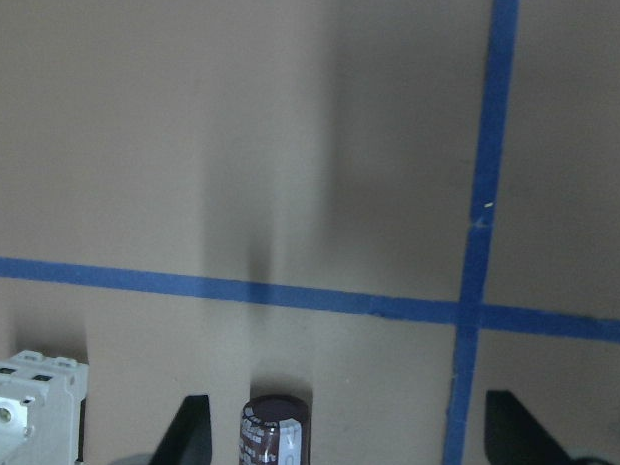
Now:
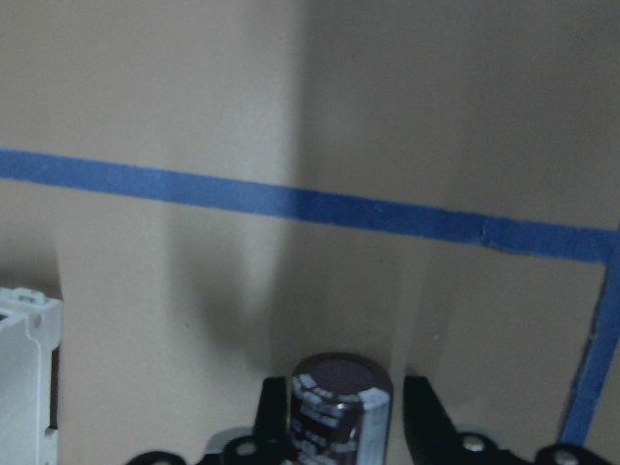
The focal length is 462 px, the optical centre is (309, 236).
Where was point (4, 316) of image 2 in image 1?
[50, 377]
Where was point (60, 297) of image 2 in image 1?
[87, 363]
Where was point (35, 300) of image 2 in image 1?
[70, 365]
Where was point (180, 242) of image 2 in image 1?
[169, 321]
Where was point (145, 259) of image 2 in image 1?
[145, 334]
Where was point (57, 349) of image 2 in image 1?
[84, 400]
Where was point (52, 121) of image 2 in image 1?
[83, 244]
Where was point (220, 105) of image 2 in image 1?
[193, 230]
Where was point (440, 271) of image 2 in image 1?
[345, 334]
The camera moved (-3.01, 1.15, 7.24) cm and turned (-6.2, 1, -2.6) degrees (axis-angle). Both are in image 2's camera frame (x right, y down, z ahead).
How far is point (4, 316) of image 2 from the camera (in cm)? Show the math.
Match in image 1: (50, 377)
Lens distortion: small
With the camera's turn undone = (50, 377) rotated by (6.2, -1, 2.6) degrees = (41, 313)
Shift in x = 41 - 4 = 37 px
Pixels from centre = 41 - 309 = -268 px
Depth = (focal length × move right - pixels from centre × move ahead) / shift = (462 × (-3.01) - (-268) × 7.24) / 37 = (-1390.62 - (-1940.32)) / 37 = 549.7 / 37 = 14.9 cm
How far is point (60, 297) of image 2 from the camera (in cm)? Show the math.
Match in image 1: (87, 363)
Lens distortion: small
With the camera's turn undone = (87, 363) rotated by (6.2, -1, 2.6) degrees = (78, 301)
Shift in x = 78 - 60 = 18 px
Pixels from centre = 78 - 309 = -231 px
Depth = (focal length × move right - pixels from centre × move ahead) / shift = (462 × (-3.01) - (-231) × 7.24) / 18 = (-1390.62 - (-1672.44)) / 18 = 281.82 / 18 = 15.7 cm
